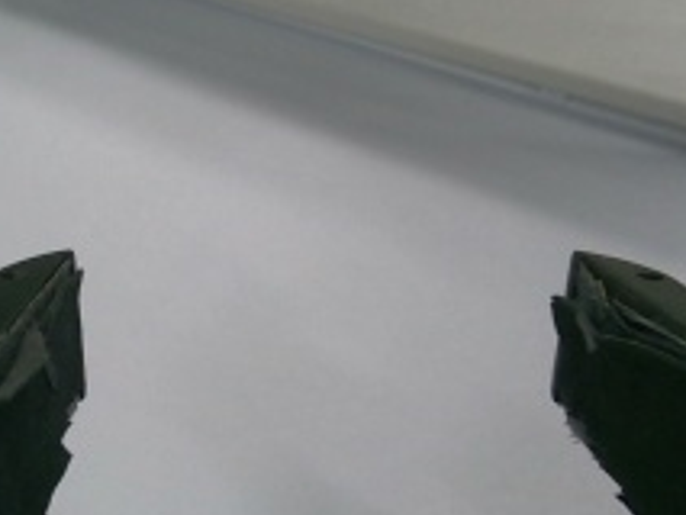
Find the distance between the point at (526, 30) and the point at (66, 4). Use millimeters.
=> roughly 223mm
Is the point at (526, 30) further away from the camera than the point at (162, 494)? Return a boolean.
=> true
Camera distance of the point at (623, 82)? Use millimeters.
=> That's 228mm.
Pick the farther one: the point at (607, 201) or the point at (53, 416).
=> It would be the point at (607, 201).
